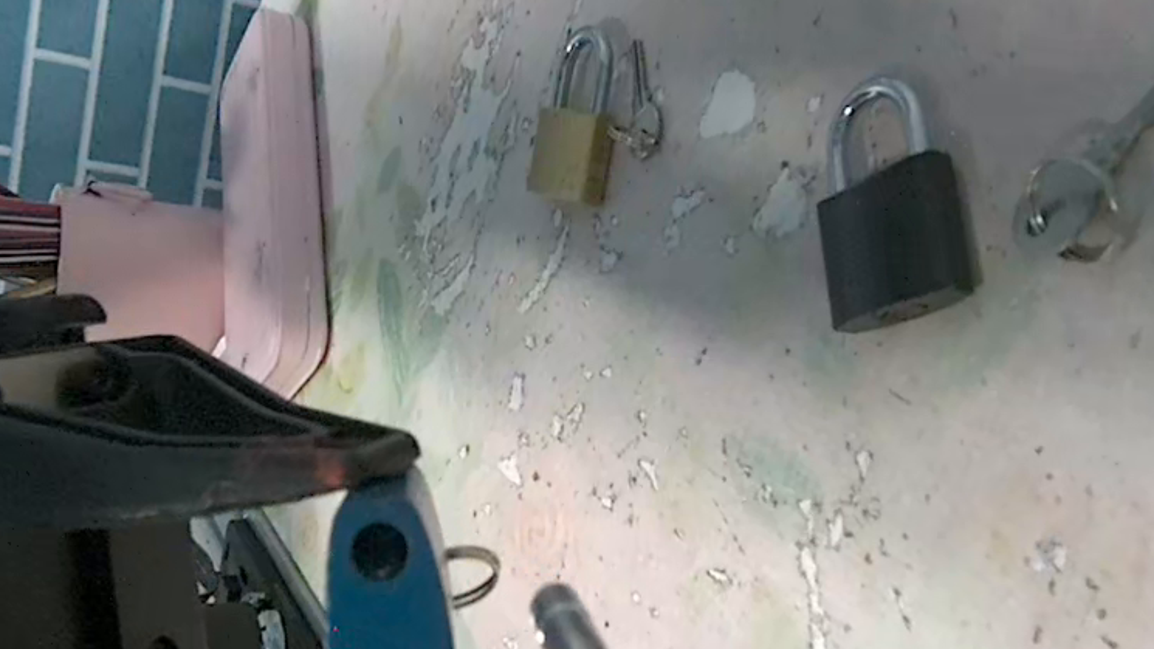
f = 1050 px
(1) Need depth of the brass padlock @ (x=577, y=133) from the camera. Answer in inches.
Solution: 13.0 inches
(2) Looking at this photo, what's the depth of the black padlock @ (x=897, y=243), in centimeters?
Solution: 21.7 centimeters
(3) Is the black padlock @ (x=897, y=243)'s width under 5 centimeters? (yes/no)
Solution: yes
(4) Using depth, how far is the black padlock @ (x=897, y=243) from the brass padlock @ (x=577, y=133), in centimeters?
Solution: 13.3 centimeters
